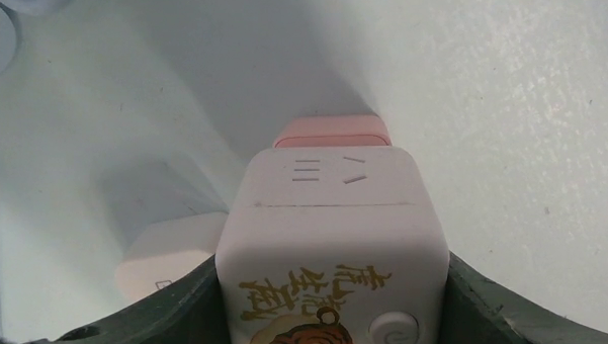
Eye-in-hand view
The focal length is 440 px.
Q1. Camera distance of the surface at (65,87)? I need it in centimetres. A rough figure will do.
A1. The camera is 18 cm from the surface at (65,87).

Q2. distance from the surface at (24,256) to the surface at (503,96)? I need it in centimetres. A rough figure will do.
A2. Close to 23 cm.

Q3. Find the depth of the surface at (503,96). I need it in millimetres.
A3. I'd estimate 165 mm.

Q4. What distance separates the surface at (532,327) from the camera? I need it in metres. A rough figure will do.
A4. Somewhere near 0.07 m.

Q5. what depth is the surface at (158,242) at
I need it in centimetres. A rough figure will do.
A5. 19 cm from the camera.

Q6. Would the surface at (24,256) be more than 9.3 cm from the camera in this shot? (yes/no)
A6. yes

